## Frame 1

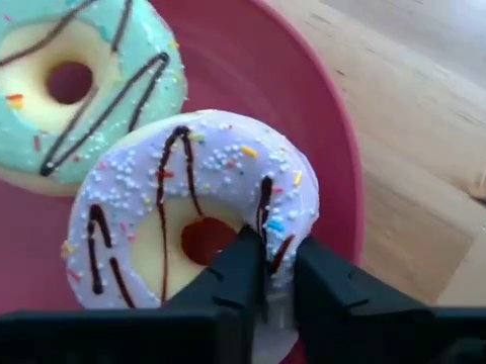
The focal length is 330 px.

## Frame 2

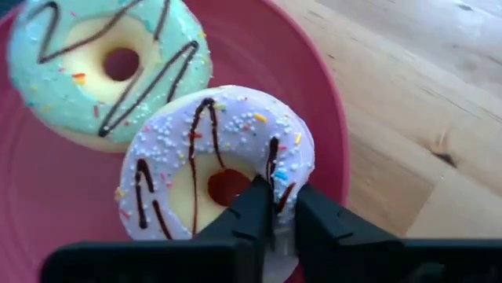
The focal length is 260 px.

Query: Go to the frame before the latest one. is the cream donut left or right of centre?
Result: left
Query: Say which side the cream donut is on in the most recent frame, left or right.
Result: left
